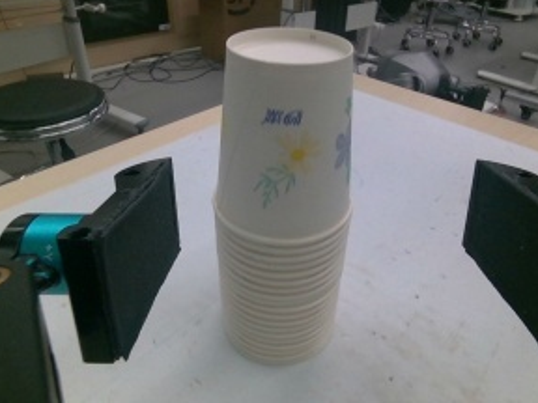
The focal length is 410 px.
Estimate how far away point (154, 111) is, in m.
2.009
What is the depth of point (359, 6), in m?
2.538
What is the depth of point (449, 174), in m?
0.427
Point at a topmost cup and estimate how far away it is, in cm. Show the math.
Position in the image: (281, 196)
Edge pixels: (280, 238), (288, 29)
Apparent span = √((288 - 280)² + (238 - 29)²) = 209 px
True span ≈ 9.4 cm
Distance from the camera = focal length · true span / apparent span = 410 · 9.4 / 209 = 18.4 cm
